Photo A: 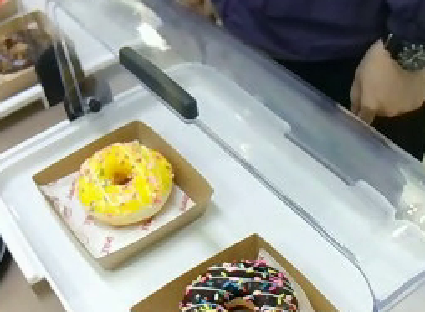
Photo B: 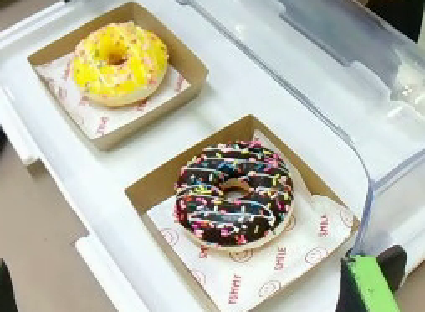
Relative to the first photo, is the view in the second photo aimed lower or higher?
lower
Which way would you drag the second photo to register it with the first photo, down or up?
down
